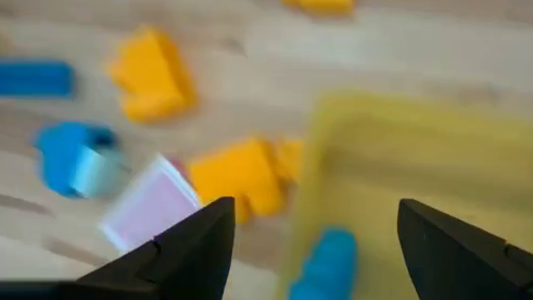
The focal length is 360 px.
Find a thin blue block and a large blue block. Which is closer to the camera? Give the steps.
Thin blue block: pixel (13, 77), depth ~ 33.9 cm
Large blue block: pixel (63, 139), depth ~ 30.6 cm
Comparison: 30.6 < 33.9
Closer to the camera: large blue block
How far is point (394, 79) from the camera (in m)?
0.270
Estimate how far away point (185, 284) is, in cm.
6.8
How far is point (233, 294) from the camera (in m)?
0.307
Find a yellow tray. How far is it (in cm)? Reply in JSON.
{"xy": [529, 178], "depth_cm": 25.0}
